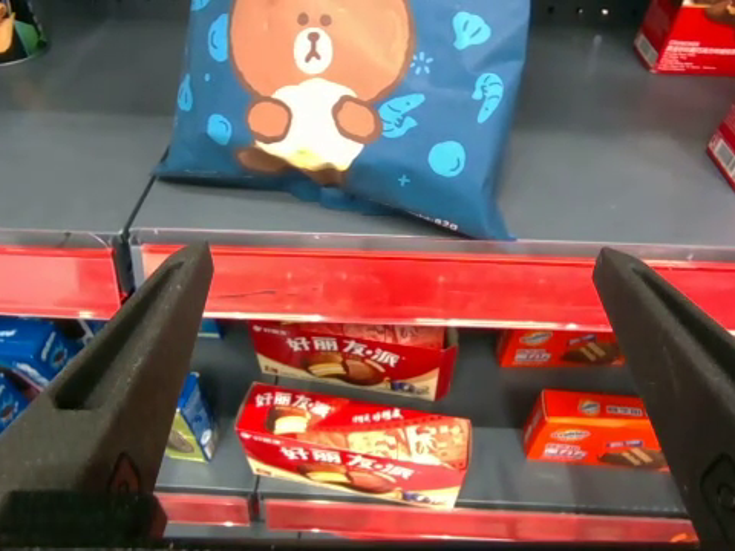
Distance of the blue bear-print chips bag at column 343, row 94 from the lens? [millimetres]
I'd say 209 millimetres.
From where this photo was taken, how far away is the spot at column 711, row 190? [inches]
The camera is 11.0 inches from the spot at column 711, row 190.
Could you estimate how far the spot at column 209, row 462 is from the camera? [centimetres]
It's about 58.1 centimetres away.
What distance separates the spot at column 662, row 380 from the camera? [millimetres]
93 millimetres or so.
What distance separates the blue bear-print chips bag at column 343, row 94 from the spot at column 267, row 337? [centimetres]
They're about 42.7 centimetres apart.
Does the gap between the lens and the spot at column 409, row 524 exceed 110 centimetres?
no
